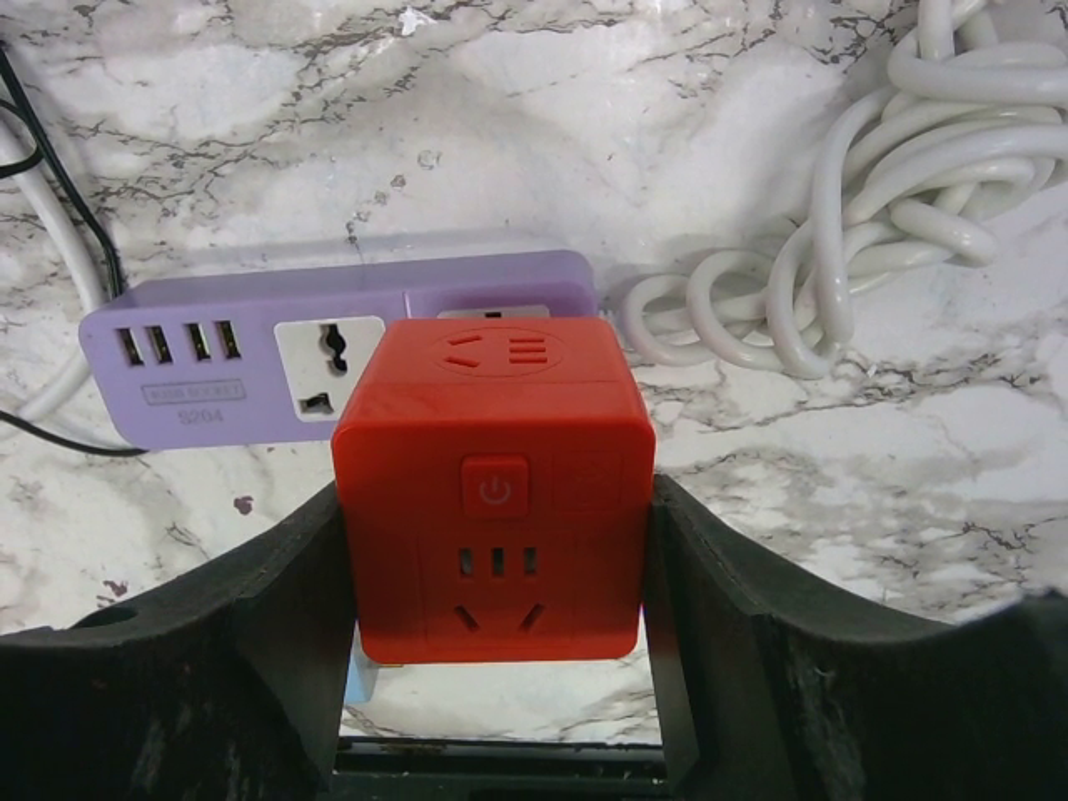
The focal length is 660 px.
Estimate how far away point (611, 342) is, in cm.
15.2
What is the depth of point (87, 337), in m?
0.197
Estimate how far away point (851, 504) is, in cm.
26.1
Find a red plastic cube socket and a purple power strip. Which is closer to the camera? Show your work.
Red plastic cube socket: pixel (494, 441), depth: about 11.6 cm
Purple power strip: pixel (191, 367), depth: about 20.2 cm
Comparison: 11.6 < 20.2
Answer: red plastic cube socket
